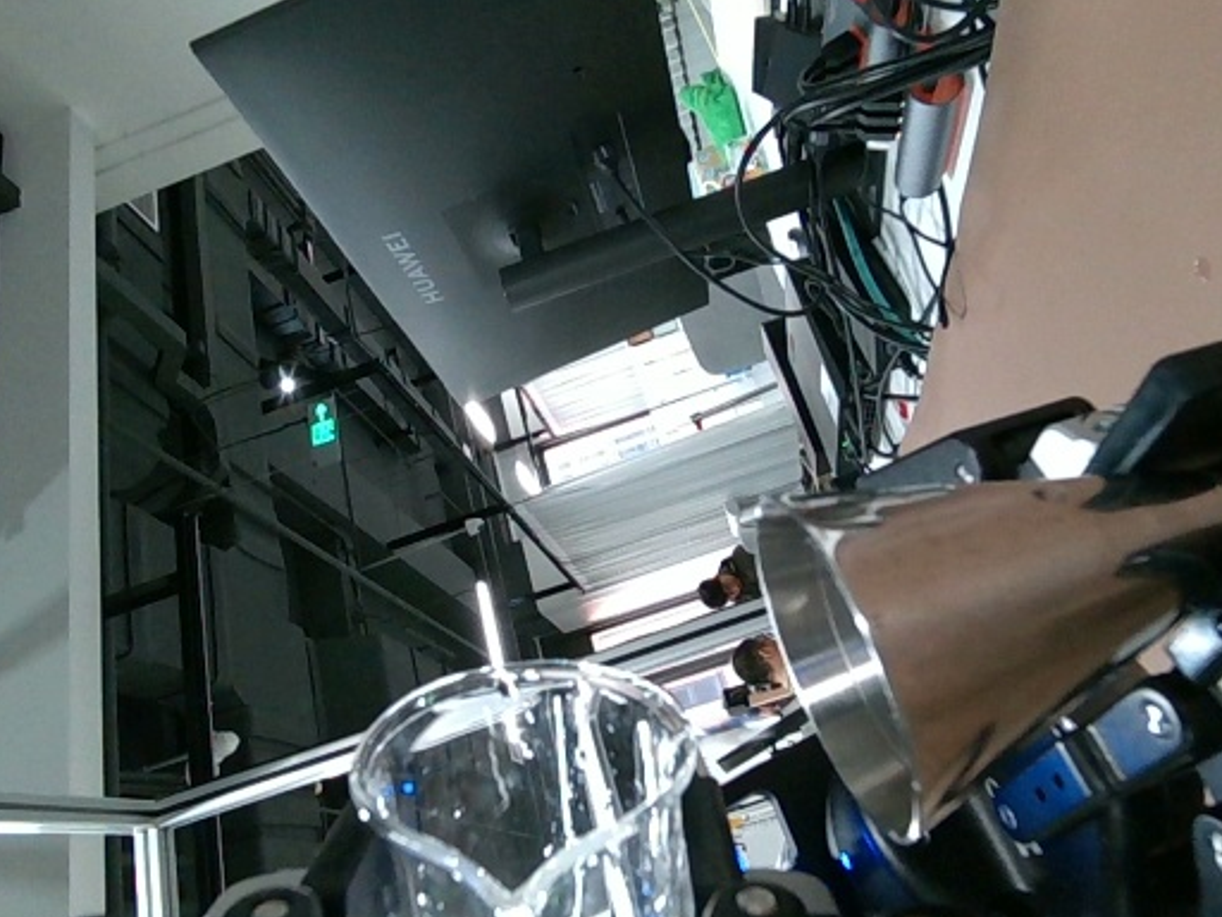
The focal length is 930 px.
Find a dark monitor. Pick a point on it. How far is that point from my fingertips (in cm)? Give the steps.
Where the fingertips would meet: at (541, 815), depth ≈ 16.4 cm
Dark monitor: at (435, 94), depth ≈ 70.0 cm
Forward = object depth - fingertip depth = 70.0 - 16.4 = 53.6 cm
Right of the fingertips ≈ -11.6 cm
Down from the fingertips ≈ -35.2 cm
Distance = sqrt(forward^2 + right^2 + down^2) = sqrt(53.6^2 + (-11.6)^2 + (-35.2)^2) = 65.2 cm
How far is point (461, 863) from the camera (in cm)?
12.8
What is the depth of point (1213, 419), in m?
0.130
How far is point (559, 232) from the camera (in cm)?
86.6
